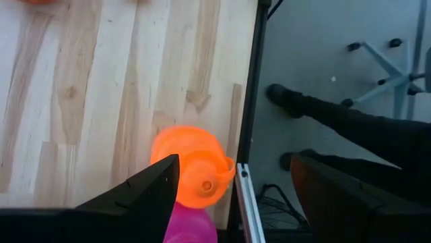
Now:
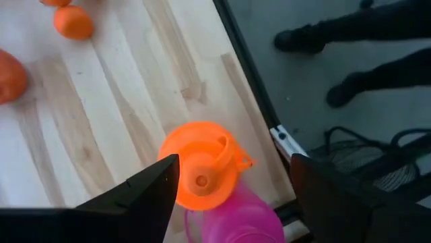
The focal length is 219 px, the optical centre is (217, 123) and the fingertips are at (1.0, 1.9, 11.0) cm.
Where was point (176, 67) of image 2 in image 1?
[194, 69]
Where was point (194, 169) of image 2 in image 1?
[202, 174]
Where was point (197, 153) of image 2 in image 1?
[204, 160]
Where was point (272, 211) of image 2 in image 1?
[215, 229]
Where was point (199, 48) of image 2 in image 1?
[221, 66]
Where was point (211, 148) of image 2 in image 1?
[217, 162]
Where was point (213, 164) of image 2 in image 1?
[216, 175]
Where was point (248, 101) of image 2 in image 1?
[234, 131]
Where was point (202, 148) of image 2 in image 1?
[209, 158]
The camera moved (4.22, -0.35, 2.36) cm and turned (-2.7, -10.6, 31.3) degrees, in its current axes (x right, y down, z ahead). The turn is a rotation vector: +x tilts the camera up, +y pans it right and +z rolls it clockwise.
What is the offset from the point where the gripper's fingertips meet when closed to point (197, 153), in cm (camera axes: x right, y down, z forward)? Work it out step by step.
Match in image 1: (204, 160)
Lens distortion: small
Corrected for the turn = (204, 160) rotated by (2.7, 10.6, -31.3) degrees = (261, 141)
Parallax in x = 261 − 197 = 64 px
Pixels from centre = 261 − 217 = 44 px
Depth = (focal length × move right − pixels from centre × move ahead) ÷ parallax = (219 × 4.22 − 44 × 2.36) ÷ 64 = (924.18 − 103.84) ÷ 64 = 820.34 ÷ 64 = 12.8 cm
Right of the camera = (x − centre x) × depth ÷ focal length = (197 − 217) × 12.8 ÷ 219 = -1.2 cm
Down from the camera = (y − centre y) × depth ÷ focal length = (153 − 123) × 12.8 ÷ 219 = 1.8 cm
From the fingertips = (right, down, depth) − fingertips = (-1.2, 1.8, 12.8) − (1.0, 1.9, 11.0) = (-2.2, -0.1, 1.8) cm
Between the fingers? no
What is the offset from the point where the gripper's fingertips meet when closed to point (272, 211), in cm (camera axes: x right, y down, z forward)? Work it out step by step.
Match in image 1: (215, 229)
Lens distortion: small
Corrected for the turn = (215, 229) rotated by (2.7, 10.6, -31.3) degrees = (308, 195)
Parallax in x = 308 − 272 = 36 px
Pixels from centre = 308 − 217 = 91 px
Depth = (focal length × move right − pixels from centre × move ahead) ÷ parallax = (219 × 4.22 − 91 × 2.36) ÷ 36 = (924.18 − 214.76) ÷ 36 = 709.42 ÷ 36 = 19.7 cm
Right of the camera = (x − centre x) × depth ÷ focal length = (272 − 217) × 19.7 ÷ 219 = 4.9 cm
Down from the camera = (y − centre y) × depth ÷ focal length = (211 − 123) × 19.7 ÷ 219 = 7.9 cm
From the fingertips = (right, down, depth) − fingertips = (4.9, 7.9, 19.7) − (1.0, 1.9, 11.0) = (3.9, 6.0, 8.7) cm
Between the fingers? no
